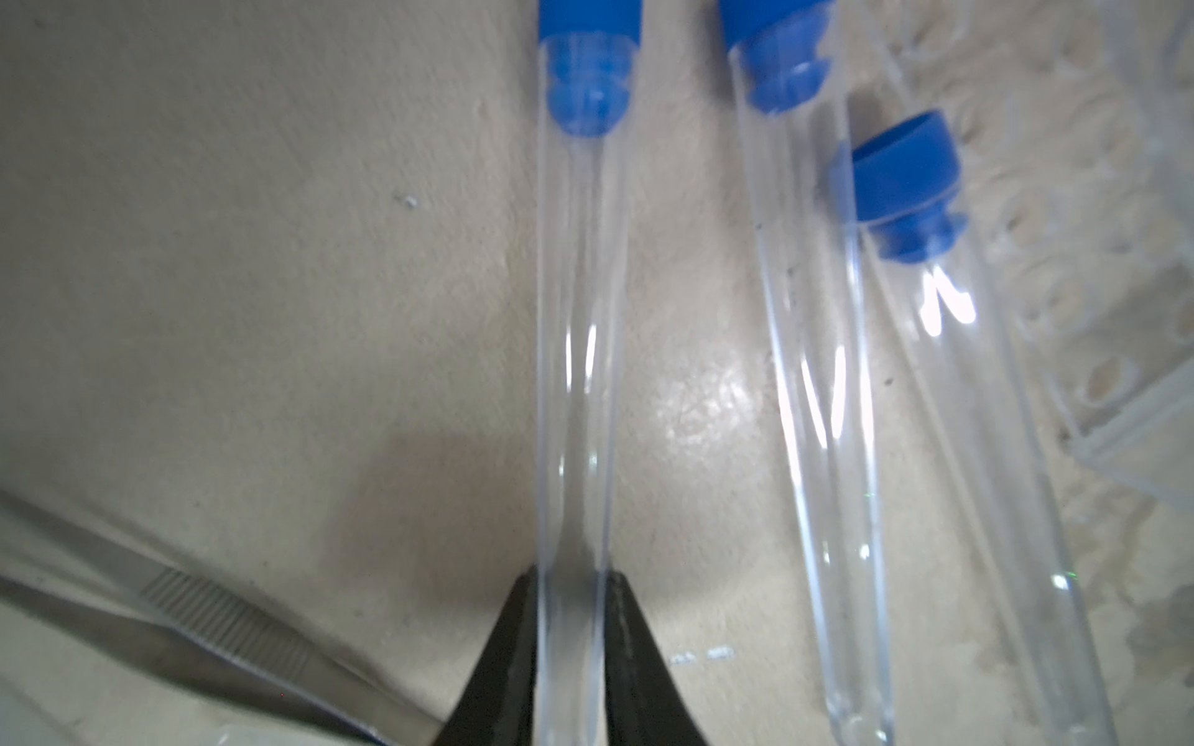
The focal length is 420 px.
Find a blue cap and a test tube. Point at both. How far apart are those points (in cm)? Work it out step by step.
Blue cap: pixel (905, 164), depth ≈ 6.6 cm
Test tube: pixel (934, 275), depth ≈ 8.2 cm
Offset in the image plane ≈ 2.3 cm
Depth offset = 8.2 - 6.6 = 1.6 cm
Distance = √(offset in the image plane² + depth offset²) = √(2.3² + 1.6²) = 2.8 cm
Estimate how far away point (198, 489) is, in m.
0.087
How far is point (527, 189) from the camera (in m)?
0.076
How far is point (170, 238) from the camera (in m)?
0.075
